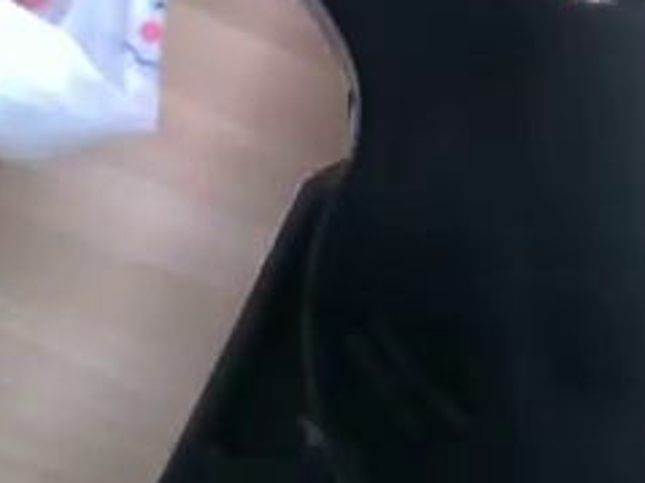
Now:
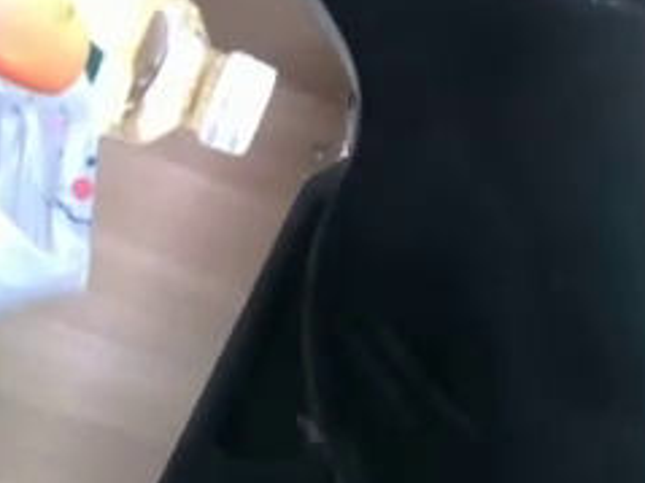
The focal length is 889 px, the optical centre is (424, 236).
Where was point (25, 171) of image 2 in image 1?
[97, 13]
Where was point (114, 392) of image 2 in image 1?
[178, 242]
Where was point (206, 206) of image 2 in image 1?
[263, 69]
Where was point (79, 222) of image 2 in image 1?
[147, 65]
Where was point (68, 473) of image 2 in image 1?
[134, 312]
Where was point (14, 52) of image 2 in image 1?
out of view
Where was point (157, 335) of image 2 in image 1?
[219, 192]
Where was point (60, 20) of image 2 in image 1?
out of view
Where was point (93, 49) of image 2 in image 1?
out of view
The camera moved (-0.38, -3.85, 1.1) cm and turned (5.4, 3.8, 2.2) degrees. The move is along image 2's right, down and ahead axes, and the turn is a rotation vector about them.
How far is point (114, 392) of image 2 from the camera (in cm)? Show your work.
Match in image 1: (178, 242)
Lens distortion: small
Without the rotation = (178, 242) rotated by (-5.4, -3.8, -2.2) degrees = (114, 338)
Parallax in y = 338 - 392 = -54 px
Pixels from centre = 338 - 236 = 102 px
Depth = (focal length · move down - pixels from centre · move ahead) / parallax = (889 · (-3.85) - 102 · 1.1) / (-54) = (-3422.65 - 112.2) / (-54) = -3534.85 / (-54) = 65.5 cm
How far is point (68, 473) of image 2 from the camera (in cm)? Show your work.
Match in image 1: (134, 312)
Lens distortion: small
Without the rotation = (134, 312) rotated by (-5.4, -3.8, -2.2) degrees = (68, 413)
Parallax in y = 413 - 473 = -60 px
Pixels from centre = 413 - 236 = 177 px
Depth = (focal length · move down - pixels from centre · move ahead) / parallax = (889 · (-3.85) - 177 · 1.1) / (-60) = (-3422.65 - 194.7) / (-60) = -3617.35 / (-60) = 60.3 cm
